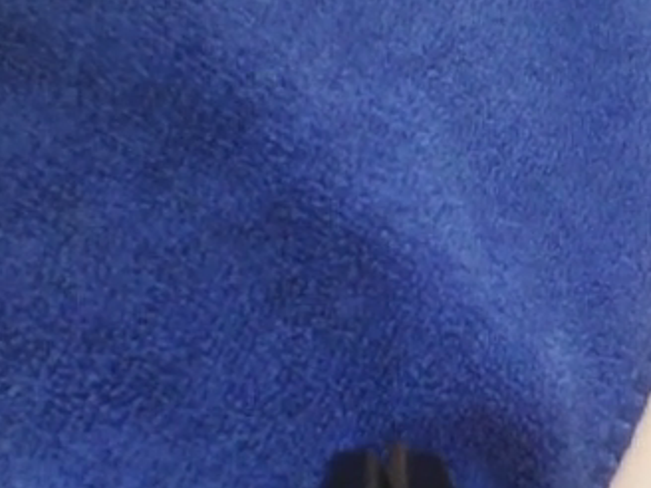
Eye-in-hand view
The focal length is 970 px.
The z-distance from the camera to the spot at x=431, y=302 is 129mm.
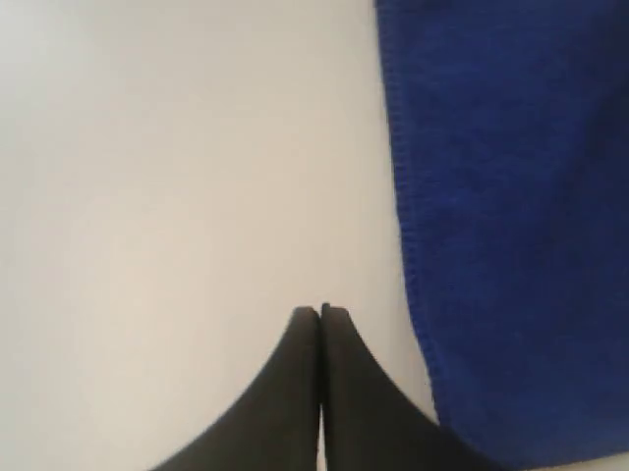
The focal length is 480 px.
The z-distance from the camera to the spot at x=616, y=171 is 229mm.
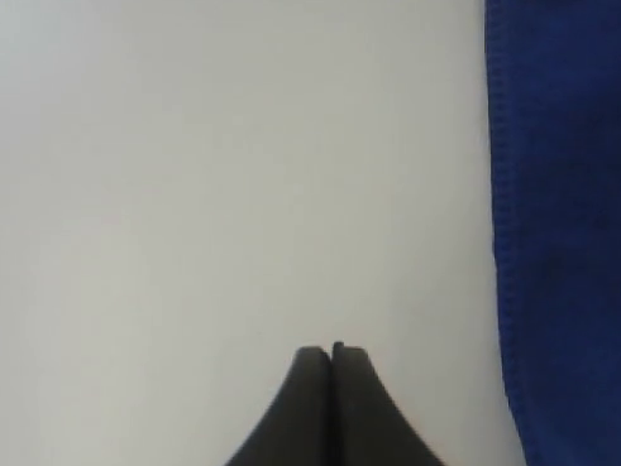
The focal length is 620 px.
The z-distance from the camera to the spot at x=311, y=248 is 218mm.
